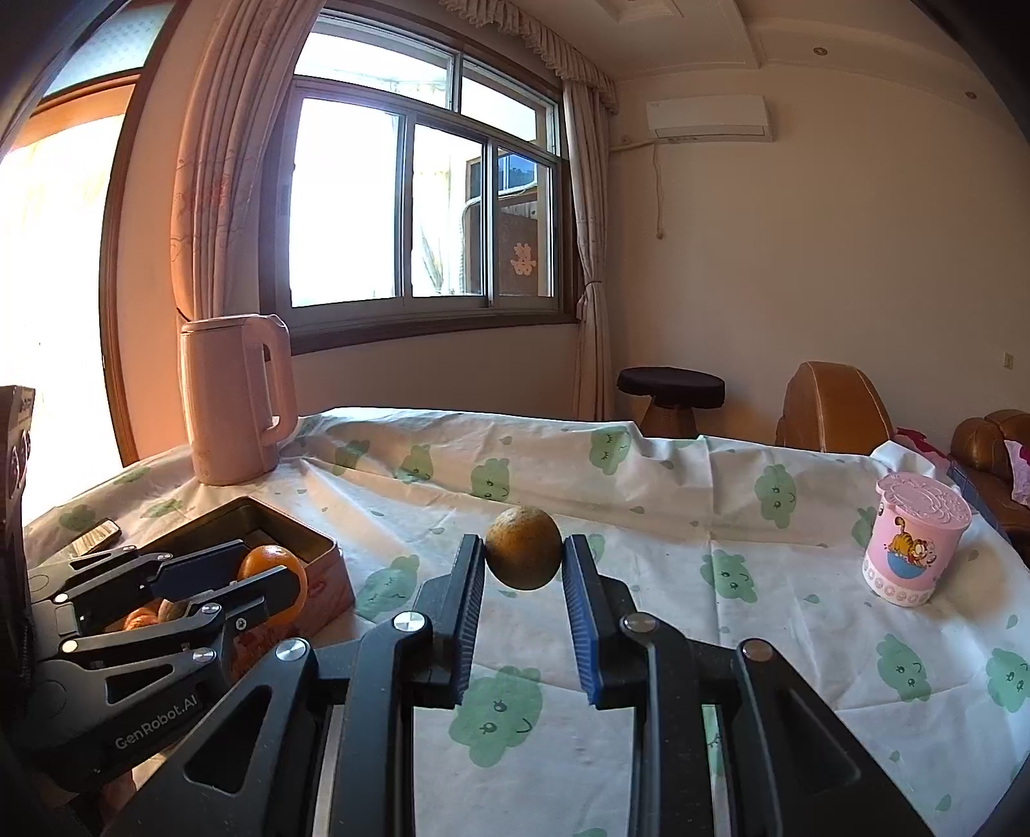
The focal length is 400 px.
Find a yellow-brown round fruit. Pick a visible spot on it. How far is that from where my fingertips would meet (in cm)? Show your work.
Where the fingertips would meet: pixel (522, 552), depth ~ 12.9 cm
Yellow-brown round fruit: pixel (523, 539), depth ~ 11.5 cm
Forward = object depth - fingertip depth = 11.5 - 12.9 = -1.4 cm
Right of the fingertips ~ 0.0 cm
Down from the fingertips ~ -0.8 cm
Total distance = sqrt(forward**2 + right**2 + down**2) = sqrt((-1.4)**2 + 0.0**2 + (-0.8)**2) = 1.6 cm
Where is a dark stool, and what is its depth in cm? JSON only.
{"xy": [677, 391], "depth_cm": 186.9}
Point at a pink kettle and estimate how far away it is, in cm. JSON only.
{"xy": [234, 434], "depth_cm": 41.4}
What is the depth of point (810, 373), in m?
1.116
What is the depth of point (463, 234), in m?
1.704
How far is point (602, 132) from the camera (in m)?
1.947
